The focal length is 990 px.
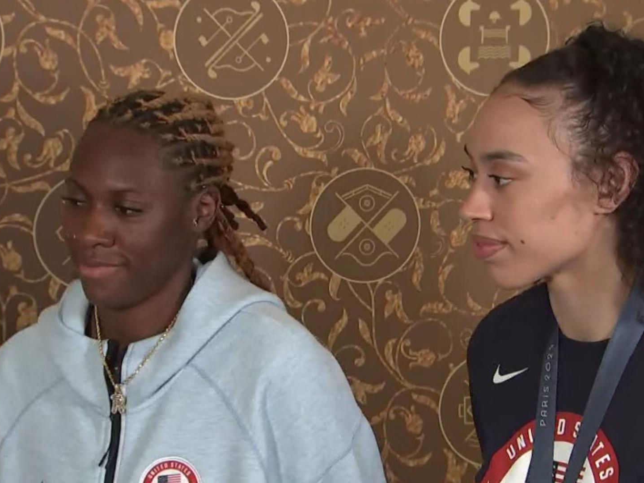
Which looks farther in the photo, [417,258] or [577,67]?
[417,258]

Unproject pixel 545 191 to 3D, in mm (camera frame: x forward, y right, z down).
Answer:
(1164, 262, -58)

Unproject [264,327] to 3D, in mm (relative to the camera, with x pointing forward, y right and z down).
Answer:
(1324, -77, 114)

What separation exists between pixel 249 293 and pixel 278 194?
1.47 ft

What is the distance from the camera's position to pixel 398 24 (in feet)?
5.90

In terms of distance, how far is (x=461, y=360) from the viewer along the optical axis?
6.13ft

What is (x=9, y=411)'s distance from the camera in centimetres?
141

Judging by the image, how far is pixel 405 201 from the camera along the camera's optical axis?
1830 mm

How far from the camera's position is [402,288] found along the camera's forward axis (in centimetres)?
184

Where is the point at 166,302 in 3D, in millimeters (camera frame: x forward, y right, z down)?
(1370, -215, 85)

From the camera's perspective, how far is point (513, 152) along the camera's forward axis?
1175mm

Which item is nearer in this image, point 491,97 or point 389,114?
point 491,97

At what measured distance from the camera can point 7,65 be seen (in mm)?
1696

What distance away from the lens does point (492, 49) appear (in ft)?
6.01

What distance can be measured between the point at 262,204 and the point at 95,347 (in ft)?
1.63

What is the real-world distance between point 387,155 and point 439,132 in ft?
0.35

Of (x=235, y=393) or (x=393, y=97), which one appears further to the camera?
(x=393, y=97)

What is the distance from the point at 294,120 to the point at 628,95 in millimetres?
730

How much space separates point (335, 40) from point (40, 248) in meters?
0.64

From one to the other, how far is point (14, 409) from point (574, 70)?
2.91ft

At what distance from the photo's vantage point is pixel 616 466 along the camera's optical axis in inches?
45.1
